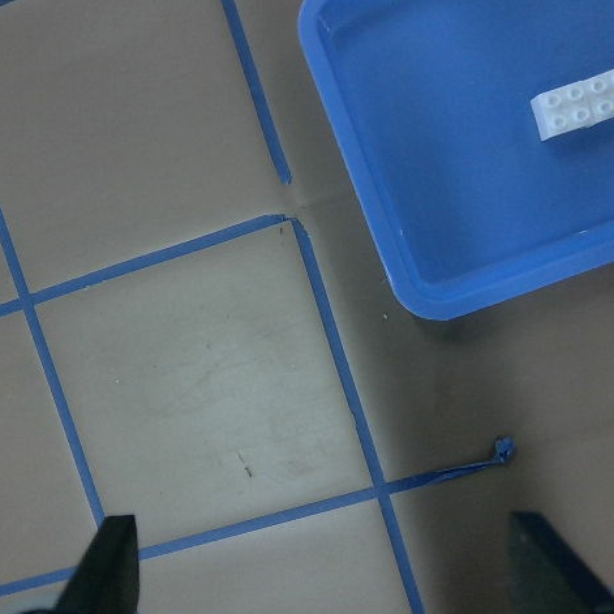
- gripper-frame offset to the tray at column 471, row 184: 13.5 cm to the right / 11.4 cm up / 32.6 cm forward
